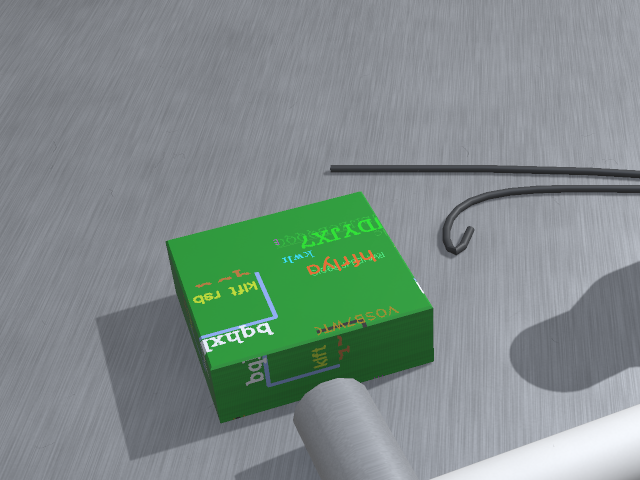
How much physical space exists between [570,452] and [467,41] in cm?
29.7

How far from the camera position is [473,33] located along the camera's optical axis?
0.579 metres

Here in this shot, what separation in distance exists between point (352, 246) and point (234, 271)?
0.044 meters

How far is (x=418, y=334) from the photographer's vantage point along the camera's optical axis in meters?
0.383

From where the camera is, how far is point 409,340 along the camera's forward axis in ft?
1.257

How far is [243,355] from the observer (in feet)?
1.198

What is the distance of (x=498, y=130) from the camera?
0.506 meters

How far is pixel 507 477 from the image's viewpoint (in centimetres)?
32.1

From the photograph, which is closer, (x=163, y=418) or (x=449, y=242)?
(x=163, y=418)

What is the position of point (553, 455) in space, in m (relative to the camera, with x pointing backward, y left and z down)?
(-0.326, -0.069, 0.064)

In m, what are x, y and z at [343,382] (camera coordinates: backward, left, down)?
(-0.355, -0.008, 0.046)

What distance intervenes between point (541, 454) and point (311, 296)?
10.1 cm

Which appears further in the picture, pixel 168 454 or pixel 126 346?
pixel 126 346

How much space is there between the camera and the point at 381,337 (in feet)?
1.240

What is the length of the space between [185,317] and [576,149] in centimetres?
19.5

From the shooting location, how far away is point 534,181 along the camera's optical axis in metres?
0.474

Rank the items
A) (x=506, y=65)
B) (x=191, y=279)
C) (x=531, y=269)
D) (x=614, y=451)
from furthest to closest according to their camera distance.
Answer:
(x=506, y=65) → (x=531, y=269) → (x=191, y=279) → (x=614, y=451)

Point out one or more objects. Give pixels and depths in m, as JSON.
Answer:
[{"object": "box", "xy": [298, 304], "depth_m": 0.383}]
